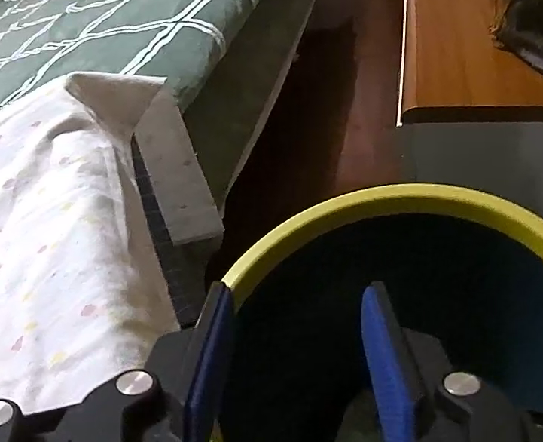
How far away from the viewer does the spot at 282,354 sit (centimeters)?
31.5 centimeters.
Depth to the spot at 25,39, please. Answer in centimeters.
129.6 centimeters.
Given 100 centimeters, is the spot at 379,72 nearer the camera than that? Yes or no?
No.
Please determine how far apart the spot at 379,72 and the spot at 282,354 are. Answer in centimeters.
164.3 centimeters.
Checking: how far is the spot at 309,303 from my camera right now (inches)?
12.5 inches.
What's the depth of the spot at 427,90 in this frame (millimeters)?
564 millimeters.
